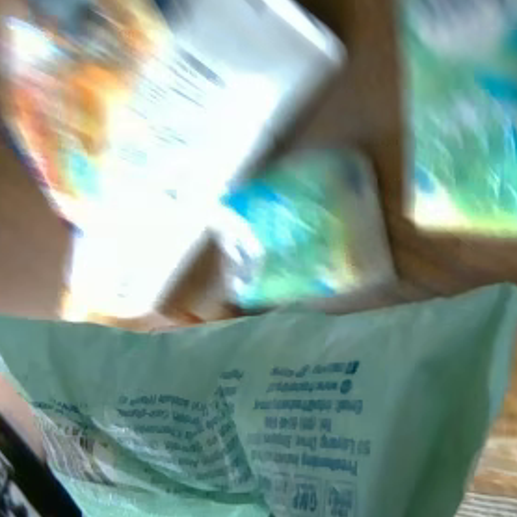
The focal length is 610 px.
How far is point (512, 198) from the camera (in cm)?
17.0
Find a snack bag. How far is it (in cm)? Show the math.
Location: (304, 238)
Endpoints: (288, 157), (315, 296)
Apparent size = √((315 − 288)² + (296 − 157)²) = 142 px
Real size ≈ 5.5 cm
Distance from the camera = focal length × real size / apparent size = 610 × 5.5 / 142 = 23.6 cm
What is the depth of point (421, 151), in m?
0.19
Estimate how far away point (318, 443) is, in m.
0.08
